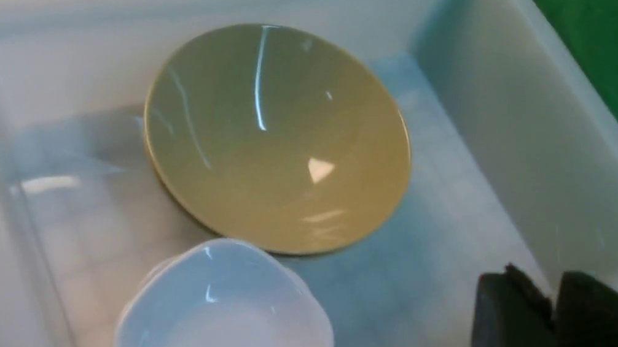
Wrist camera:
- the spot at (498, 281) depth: 112mm
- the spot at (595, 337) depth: 106mm
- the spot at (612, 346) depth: 100mm
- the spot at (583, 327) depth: 109mm
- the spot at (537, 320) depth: 97mm
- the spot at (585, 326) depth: 109mm
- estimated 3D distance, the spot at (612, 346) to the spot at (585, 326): 9mm
